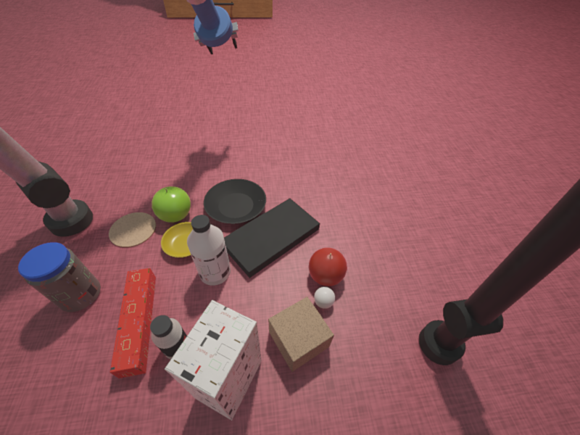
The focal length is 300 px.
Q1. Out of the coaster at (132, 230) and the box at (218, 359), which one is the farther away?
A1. the coaster

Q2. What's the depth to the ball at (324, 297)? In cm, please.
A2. 55.5 cm

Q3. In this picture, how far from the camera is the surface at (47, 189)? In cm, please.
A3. 58.5 cm

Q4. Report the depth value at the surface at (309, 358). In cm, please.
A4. 50.9 cm

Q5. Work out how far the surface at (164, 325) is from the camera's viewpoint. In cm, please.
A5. 45.1 cm

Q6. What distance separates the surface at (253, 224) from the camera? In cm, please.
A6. 68.2 cm

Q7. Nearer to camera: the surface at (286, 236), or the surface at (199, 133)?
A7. the surface at (286, 236)

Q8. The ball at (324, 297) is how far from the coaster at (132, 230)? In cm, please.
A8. 46.0 cm

